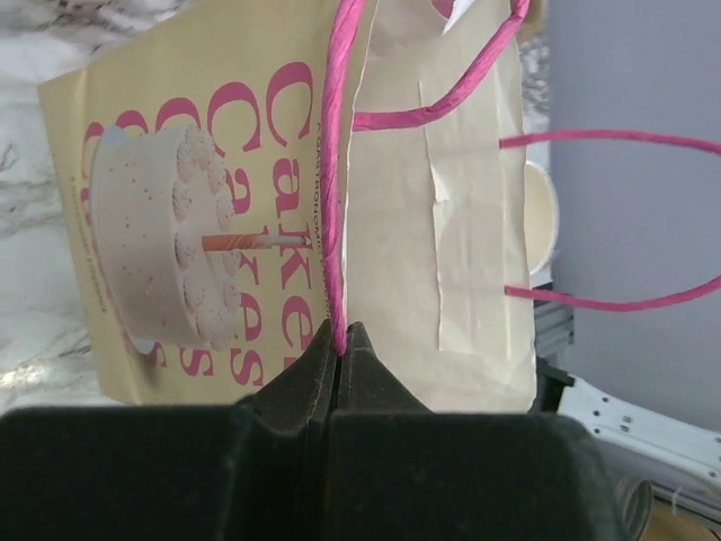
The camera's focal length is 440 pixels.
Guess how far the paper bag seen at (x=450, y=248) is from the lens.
The depth is 23.3 cm.

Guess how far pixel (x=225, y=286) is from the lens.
The depth is 19.2 cm.

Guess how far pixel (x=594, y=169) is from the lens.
The depth is 69.5 cm.

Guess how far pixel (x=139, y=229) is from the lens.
The depth is 20.0 cm.

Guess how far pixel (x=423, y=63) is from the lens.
The depth is 20.4 cm.

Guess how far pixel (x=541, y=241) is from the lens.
The depth is 36.2 cm.

